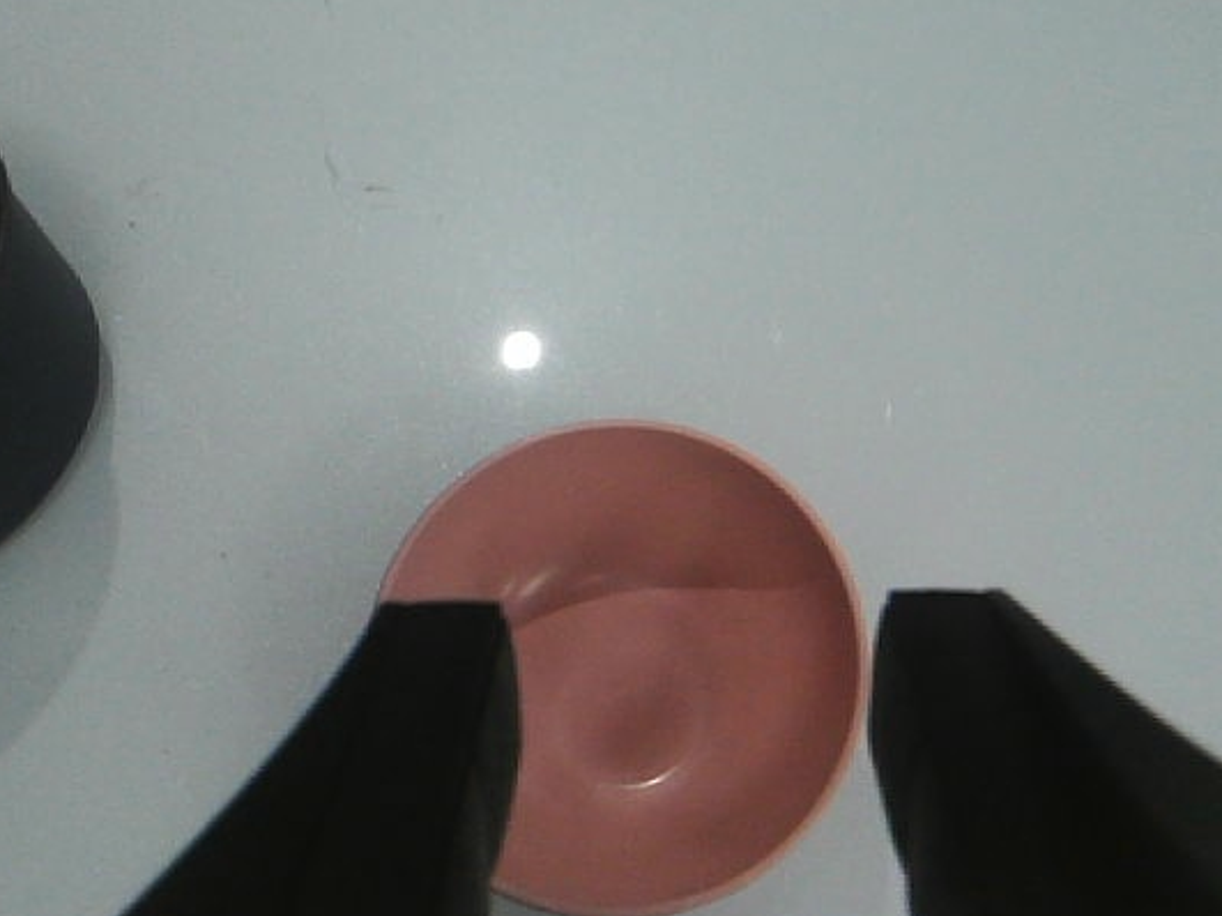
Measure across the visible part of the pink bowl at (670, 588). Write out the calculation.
True span ~ 13.3 cm
Edges: (554, 432), (735, 888)
Apparent span = sqrt((735 - 554)**2 + (888 - 432)**2) = 491 px
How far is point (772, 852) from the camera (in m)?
0.281
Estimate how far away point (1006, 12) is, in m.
0.511
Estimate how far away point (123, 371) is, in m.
0.414
